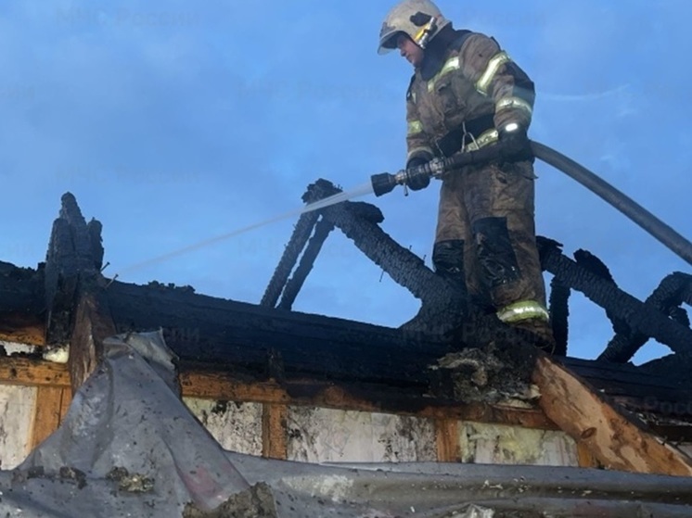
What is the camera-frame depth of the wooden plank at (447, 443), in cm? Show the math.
Edges: (446, 419), (449, 462)
True size parallel to the image plane ≈ 19.0 cm
Apparent size = sqrt((449 - 446)^2 + (462 - 419)^2) = 43 px
Focal length ≈ 770 px
Depth = focal length * true size / apparent size = 770 * 19.0 / 43 = 340.2 cm
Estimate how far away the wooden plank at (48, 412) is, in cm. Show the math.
Edges: (43, 385), (36, 445)
True size parallel to the image plane ≈ 21.6 cm
Apparent size = sqrt((43 - 36)^2 + (445 - 385)^2) = 60 px
Depth = focal length * true size / apparent size = 770 * 21.6 / 60 = 277.2 cm
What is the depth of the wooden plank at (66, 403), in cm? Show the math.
Edges: (65, 387), (60, 423)
True size parallel to the image plane ≈ 13.5 cm
Apparent size = sqrt((65 - 60)^2 + (423 - 387)^2) = 36 px
Depth = focal length * true size / apparent size = 770 * 13.5 / 36 = 288.8 cm
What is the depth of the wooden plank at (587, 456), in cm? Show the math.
Edges: (582, 443), (582, 467)
True size parallel to the image plane ≈ 11.1 cm
Apparent size = 467 - 443 = 24 px
Depth = focal length * true size / apparent size = 770 * 11.1 / 24 = 356.1 cm
